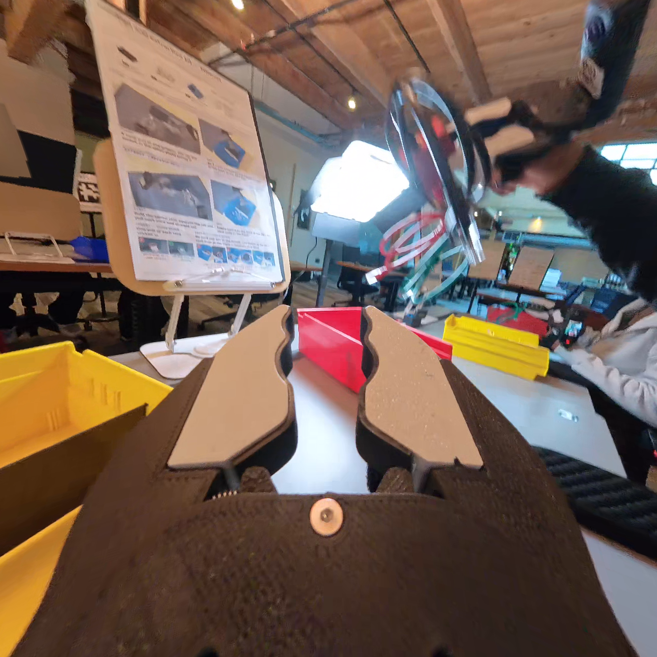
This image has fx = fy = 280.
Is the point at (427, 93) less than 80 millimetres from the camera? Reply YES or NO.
NO
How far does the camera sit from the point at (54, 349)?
309 millimetres
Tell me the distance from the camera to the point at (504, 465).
62 millimetres
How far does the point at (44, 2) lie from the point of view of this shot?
2976 millimetres
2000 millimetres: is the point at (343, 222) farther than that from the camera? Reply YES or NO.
NO
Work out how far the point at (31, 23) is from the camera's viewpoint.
3324 millimetres
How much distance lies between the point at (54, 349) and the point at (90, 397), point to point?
66 millimetres
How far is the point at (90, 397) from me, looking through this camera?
315 millimetres
